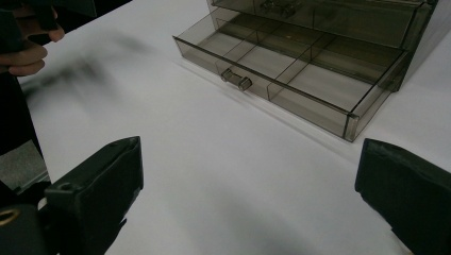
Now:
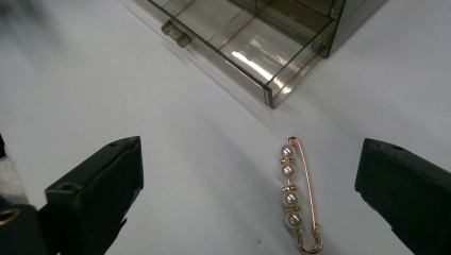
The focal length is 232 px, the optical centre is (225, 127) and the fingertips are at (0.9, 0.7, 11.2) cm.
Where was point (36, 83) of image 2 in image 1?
[91, 131]
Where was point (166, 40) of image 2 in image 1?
[223, 88]
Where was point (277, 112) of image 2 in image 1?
[356, 145]
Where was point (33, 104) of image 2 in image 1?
[86, 151]
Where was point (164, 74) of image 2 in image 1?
[224, 117]
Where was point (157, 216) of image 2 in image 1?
out of view
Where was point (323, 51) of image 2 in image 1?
[391, 85]
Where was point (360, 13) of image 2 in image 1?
[426, 46]
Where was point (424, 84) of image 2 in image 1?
out of view
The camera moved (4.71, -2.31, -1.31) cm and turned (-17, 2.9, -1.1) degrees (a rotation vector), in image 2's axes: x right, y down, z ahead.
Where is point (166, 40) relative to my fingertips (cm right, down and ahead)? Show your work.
Same point in image 1: (223, 88)
Lens distortion: small
Without the rotation = (223, 88) rotated by (17, -2.9, 1.1) degrees = (212, 11)
Parallax in x = 212 − 166 = 46 px
Pixels from centre = 212 − 225 = -13 px
Depth = (focal length × move right − pixels from centre × move ahead) ÷ parallax = (232 × 4.71 − (-13) × (-1.31)) ÷ 46 = (1092.72 − 17.03) ÷ 46 = 1075.69 ÷ 46 = 23.4 cm
Right of the camera = (x − centre x) × depth ÷ focal length = (166 − 225) × 23.4 ÷ 232 = -6.0 cm
Down from the camera = (y − centre y) × depth ÷ focal length = (40 − 127) × 23.4 ÷ 232 = -8.8 cm
From the fingertips = (right, down, depth) − fingertips = (-6.0, -8.8, 23.4) − (0.9, 0.7, 11.2) = (-6.9, -9.5, 12.2) cm
Between the fingers? no
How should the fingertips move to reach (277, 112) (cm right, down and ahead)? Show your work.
Same point in image 1: (356, 145)
Lens distortion: small
Without the rotation = (356, 145) rotated by (17, -2.9, 1.1) degrees = (344, 78)
Parallax in x = 344 − 277 = 67 px
Pixels from centre = 344 − 225 = 119 px
Depth = (focal length × move right − pixels from centre × move ahead) ÷ parallax = (232 × 4.71 − 119 × (-1.31)) ÷ 67 = (1092.72 − (-155.89)) ÷ 67 = 1248.61 ÷ 67 = 18.6 cm
Right of the camera = (x − centre x) × depth ÷ focal length = (277 − 225) × 18.6 ÷ 232 = 4.2 cm
Down from the camera = (y − centre y) × depth ÷ focal length = (112 − 127) × 18.6 ÷ 232 = -1.2 cm
From the fingertips = (right, down, depth) − fingertips = (4.2, -1.2, 18.6) − (0.9, 0.7, 11.2) = (3.3, -1.9, 7.4) cm
Between the fingers? no
